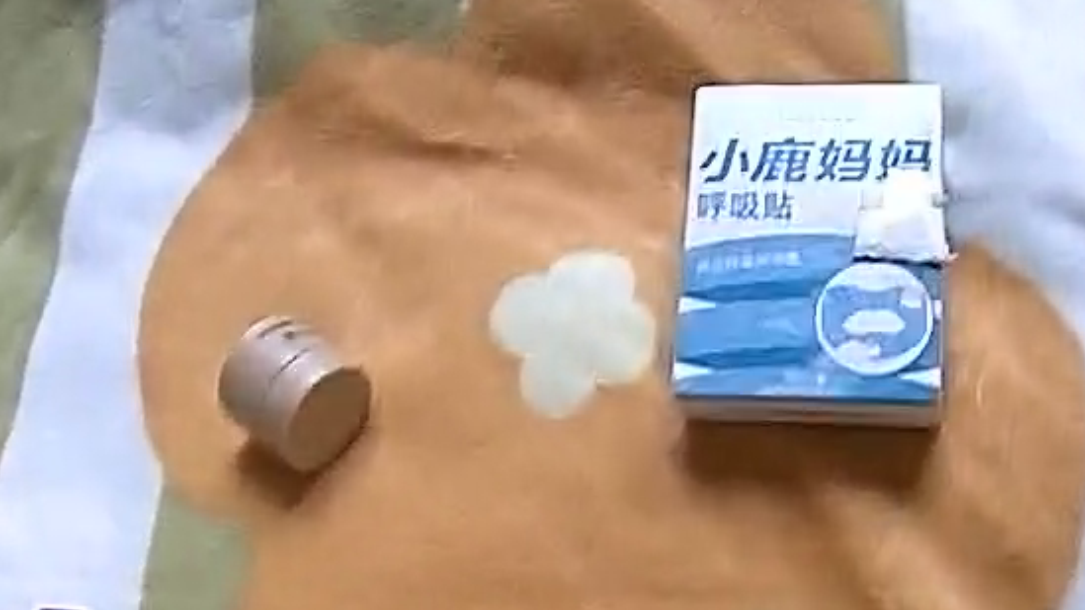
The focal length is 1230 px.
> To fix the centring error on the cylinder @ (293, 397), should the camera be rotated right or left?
Left
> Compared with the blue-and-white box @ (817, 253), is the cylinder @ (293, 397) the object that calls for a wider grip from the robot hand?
No
